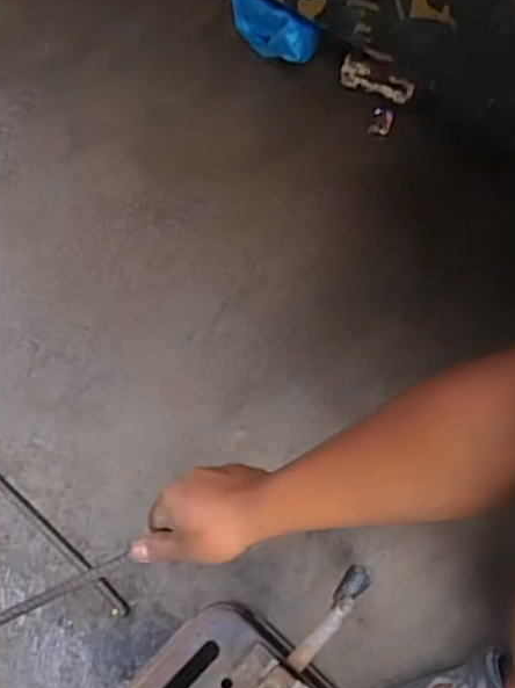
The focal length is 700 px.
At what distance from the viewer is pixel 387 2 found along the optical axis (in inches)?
31.32

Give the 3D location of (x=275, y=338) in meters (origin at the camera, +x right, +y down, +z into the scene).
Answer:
(0.021, -0.005, 0.795)

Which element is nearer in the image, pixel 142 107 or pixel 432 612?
pixel 432 612

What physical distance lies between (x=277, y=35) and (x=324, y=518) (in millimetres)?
637

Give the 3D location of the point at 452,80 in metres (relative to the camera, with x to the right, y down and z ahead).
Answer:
(0.212, -0.280, 0.780)

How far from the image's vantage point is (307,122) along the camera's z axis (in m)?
0.920

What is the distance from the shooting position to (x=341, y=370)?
776mm

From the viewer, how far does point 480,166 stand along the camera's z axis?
0.772m

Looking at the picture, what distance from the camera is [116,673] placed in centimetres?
65.4

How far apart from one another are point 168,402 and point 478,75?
47.6 cm

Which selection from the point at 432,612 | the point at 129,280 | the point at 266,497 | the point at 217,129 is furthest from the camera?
the point at 217,129

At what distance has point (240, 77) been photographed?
0.935 m

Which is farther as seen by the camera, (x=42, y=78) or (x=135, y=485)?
(x=42, y=78)

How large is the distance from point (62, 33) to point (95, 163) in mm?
267

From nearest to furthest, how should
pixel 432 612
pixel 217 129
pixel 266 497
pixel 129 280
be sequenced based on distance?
pixel 266 497, pixel 432 612, pixel 129 280, pixel 217 129

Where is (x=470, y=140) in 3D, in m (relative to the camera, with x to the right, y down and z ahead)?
(0.233, -0.218, 0.779)

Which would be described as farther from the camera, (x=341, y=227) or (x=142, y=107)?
(x=142, y=107)

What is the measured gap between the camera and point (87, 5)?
3.476 ft

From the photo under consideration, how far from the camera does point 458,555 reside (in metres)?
0.672

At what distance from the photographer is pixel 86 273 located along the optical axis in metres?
0.835

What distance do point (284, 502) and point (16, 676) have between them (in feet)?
1.194

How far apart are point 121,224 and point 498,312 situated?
0.452m

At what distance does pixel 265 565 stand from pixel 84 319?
34.6 cm
